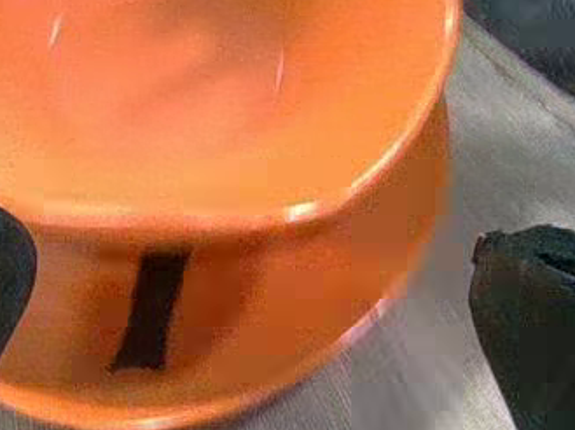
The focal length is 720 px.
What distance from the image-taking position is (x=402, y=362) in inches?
8.92

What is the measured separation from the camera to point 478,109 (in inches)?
12.14

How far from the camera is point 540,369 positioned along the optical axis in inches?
3.51

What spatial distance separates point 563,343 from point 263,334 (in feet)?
0.485

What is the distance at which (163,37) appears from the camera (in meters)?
0.291

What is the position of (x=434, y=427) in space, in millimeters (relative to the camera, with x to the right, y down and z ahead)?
(41, 60, 213)

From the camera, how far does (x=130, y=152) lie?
262 millimetres

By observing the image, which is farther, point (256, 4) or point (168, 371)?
point (256, 4)

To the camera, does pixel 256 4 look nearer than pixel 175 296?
No

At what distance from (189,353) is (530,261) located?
0.150 metres

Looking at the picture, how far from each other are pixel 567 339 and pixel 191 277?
17.7 cm

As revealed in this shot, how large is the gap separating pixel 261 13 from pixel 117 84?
2.56 inches

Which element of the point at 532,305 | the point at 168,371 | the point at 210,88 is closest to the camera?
the point at 532,305

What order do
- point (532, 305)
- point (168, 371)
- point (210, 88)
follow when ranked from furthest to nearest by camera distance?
1. point (210, 88)
2. point (168, 371)
3. point (532, 305)

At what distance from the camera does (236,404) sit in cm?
20.3

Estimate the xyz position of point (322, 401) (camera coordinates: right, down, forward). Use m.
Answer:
(0.010, 0.056, 0.219)

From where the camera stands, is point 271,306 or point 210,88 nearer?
point 271,306

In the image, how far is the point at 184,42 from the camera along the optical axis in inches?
11.41

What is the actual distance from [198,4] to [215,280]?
0.400ft

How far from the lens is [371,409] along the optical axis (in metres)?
0.217

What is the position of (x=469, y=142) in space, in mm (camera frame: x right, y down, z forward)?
(71, -29, 295)

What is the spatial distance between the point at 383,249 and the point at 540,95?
11.8 centimetres

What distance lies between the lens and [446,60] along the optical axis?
20.8 centimetres
